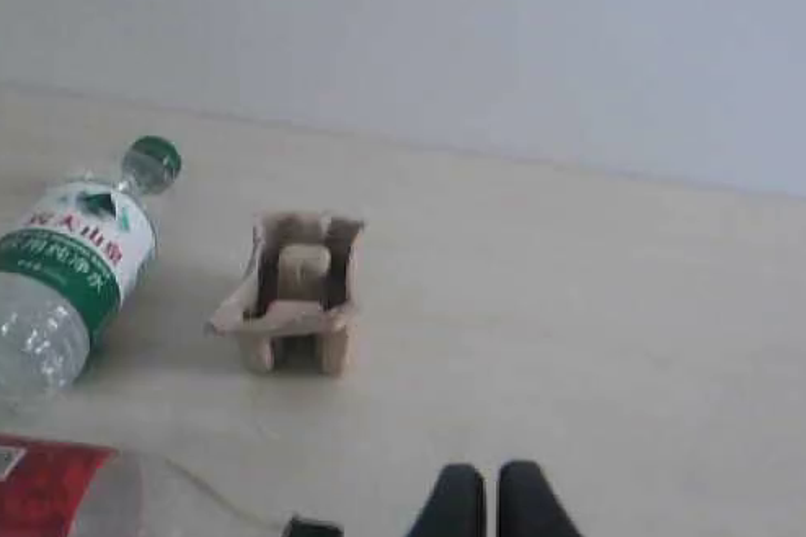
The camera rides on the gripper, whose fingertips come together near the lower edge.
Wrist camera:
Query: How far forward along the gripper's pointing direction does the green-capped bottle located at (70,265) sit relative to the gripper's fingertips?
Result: 10.3 in.
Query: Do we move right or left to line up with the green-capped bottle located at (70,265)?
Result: Left.
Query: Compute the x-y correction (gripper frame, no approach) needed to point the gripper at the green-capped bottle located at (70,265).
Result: Left 7.7 in and down 1.7 in.
